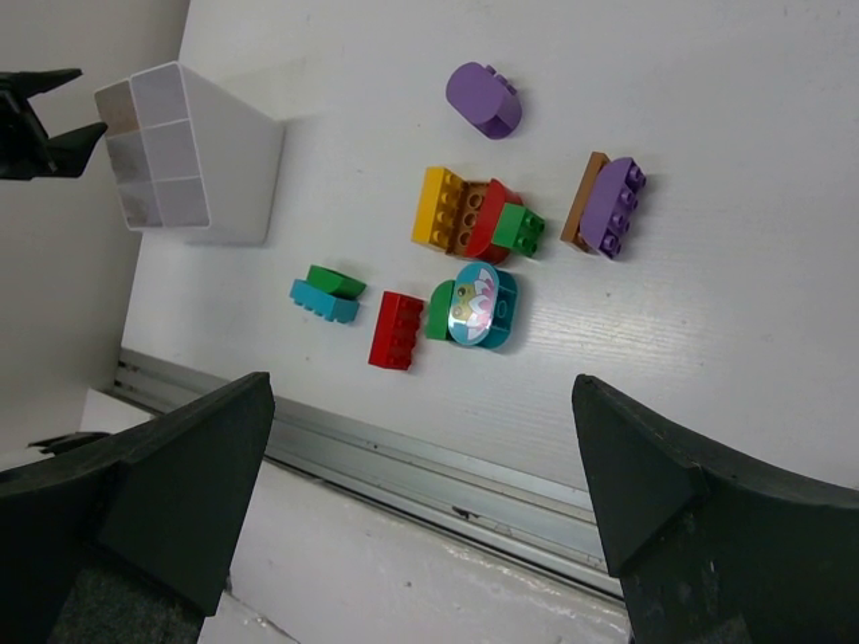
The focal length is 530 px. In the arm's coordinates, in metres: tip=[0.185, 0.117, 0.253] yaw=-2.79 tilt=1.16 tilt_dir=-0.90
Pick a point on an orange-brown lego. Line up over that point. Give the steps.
Orange-brown lego: at (597, 161)
Where the gripper would land: (649, 403)
Error right in the image ~ -0.013 m
Error up in the image ~ 0.158 m
Image right, in the arm's axes = (cos(yaw), sin(yaw)) = (cos(-2.79), sin(-2.79)) = (-0.939, -0.344)
Image up, in the arm's axes = (-sin(yaw), cos(yaw)) = (0.344, -0.939)
Move = error right * image right + error up * image up = -0.013 * (-0.939, -0.344) + 0.158 * (0.344, -0.939) = (0.067, -0.144) m
New position = tip + move = (0.185, 0.117) + (0.067, -0.144) = (0.252, -0.027) m
Distance to move = sqrt(0.067**2 + (-0.144)**2) = 0.159 m
Lined up to begin with (within 0.02 m)? 0.159 >= 0.02, so no
